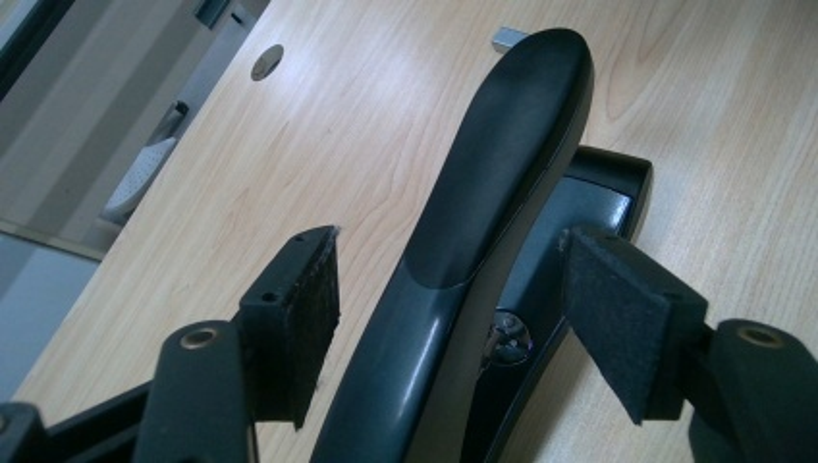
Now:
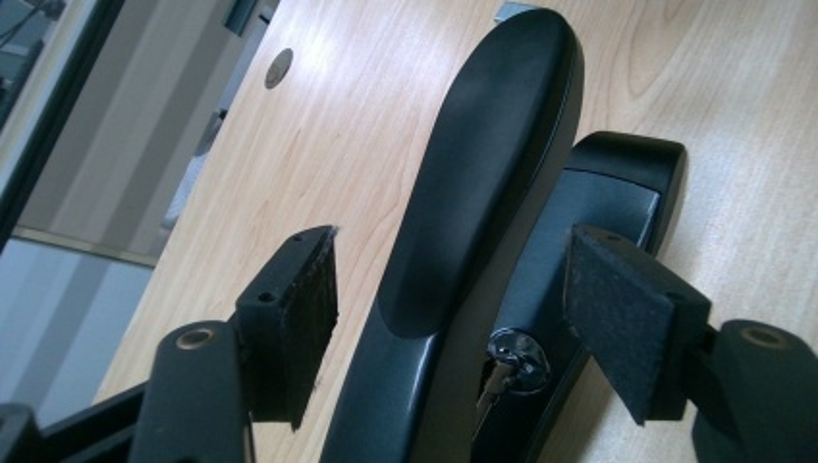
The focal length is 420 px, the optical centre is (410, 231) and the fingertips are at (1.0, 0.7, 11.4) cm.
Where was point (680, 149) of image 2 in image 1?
[648, 165]
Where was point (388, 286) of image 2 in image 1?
[416, 249]
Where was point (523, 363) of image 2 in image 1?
[508, 339]
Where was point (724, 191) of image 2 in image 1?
[681, 202]
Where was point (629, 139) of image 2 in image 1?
[607, 154]
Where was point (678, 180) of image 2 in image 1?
[645, 189]
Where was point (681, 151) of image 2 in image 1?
[649, 166]
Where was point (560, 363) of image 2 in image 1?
[540, 338]
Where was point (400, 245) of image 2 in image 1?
[425, 220]
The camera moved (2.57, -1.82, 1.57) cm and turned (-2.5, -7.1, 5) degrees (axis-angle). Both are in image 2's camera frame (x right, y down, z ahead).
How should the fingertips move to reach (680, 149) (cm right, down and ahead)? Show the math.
Match in image 1: (648, 165)
Lens distortion: small
Without the rotation = (648, 165) rotated by (2.5, 7.1, -5) degrees = (717, 115)
Disparity in x = 717 - 680 = 37 px
Pixels from centre = 717 - 410 = 307 px
Depth = (focal length · move right - pixels from centre · move ahead) / disparity = (420 · 2.57 - 307 · 1.57) / 37 = (1079.4 - 481.99) / 37 = 597.41 / 37 = 16.1 cm
Right of the camera = (x - centre x) · depth / focal length = (680 - 410) · 16.1 / 420 = 10.3 cm
Down from the camera = (y - centre y) · depth / focal length = (149 - 231) · 16.1 / 420 = -3.1 cm
From the fingertips = (right, down, depth) - fingertips = (10.3, -3.1, 16.1) - (1.0, 0.7, 11.4) = (9.3, -3.8, 4.7) cm
Would the fingertips close on that exact spot? no
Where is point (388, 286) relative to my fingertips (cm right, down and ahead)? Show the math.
Match in image 1: (416, 249)
Lens distortion: small
Without the rotation = (416, 249) rotated by (2.5, 7.1, -5) degrees = (469, 228)
Disparity in x = 469 - 388 = 81 px
Pixels from centre = 469 - 410 = 59 px
Depth = (focal length · move right - pixels from centre · move ahead) / disparity = (420 · 2.57 - 59 · 1.57) / 81 = (1079.4 - 92.63) / 81 = 986.77 / 81 = 12.2 cm
Right of the camera = (x - centre x) · depth / focal length = (388 - 410) · 12.2 / 420 = -0.6 cm
Down from the camera = (y - centre y) · depth / focal length = (286 - 231) · 12.2 / 420 = 1.6 cm
From the fingertips = (right, down, depth) - fingertips = (-0.6, 1.6, 12.2) - (1.0, 0.7, 11.4) = (-1.6, 0.9, 0.8) cm
Would the fingertips close on that exact spot? maybe
